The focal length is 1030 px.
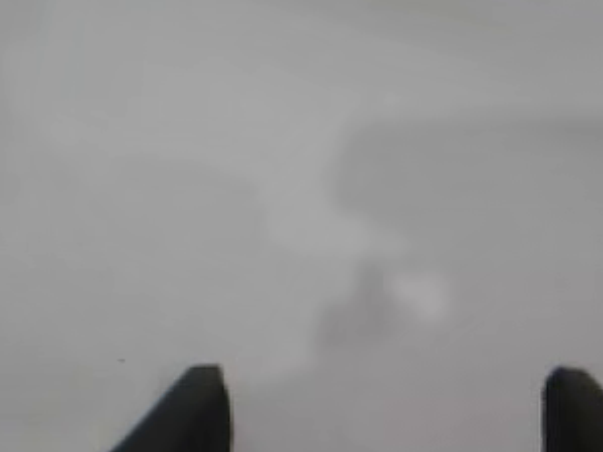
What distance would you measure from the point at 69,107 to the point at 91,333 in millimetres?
65

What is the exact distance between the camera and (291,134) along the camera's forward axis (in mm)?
288

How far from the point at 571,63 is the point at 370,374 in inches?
3.92

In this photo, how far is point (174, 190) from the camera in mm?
293

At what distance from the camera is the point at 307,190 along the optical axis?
0.935 feet

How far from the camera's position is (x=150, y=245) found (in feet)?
0.962

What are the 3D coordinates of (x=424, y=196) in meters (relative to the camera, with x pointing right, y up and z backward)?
(0.033, 0.008, -0.278)

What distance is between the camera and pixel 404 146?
11.03 inches

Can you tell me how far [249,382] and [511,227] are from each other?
0.269 ft

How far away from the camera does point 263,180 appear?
0.945 ft

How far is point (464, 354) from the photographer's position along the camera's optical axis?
0.891 ft

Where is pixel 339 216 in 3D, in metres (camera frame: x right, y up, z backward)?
(0.010, 0.002, -0.282)

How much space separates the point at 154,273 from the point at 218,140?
41mm

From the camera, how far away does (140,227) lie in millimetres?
294

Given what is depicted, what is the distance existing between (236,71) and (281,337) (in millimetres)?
76

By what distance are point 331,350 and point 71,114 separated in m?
0.101

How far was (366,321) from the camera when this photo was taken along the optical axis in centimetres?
27.8

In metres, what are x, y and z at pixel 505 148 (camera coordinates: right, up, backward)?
(0.055, 0.021, -0.274)
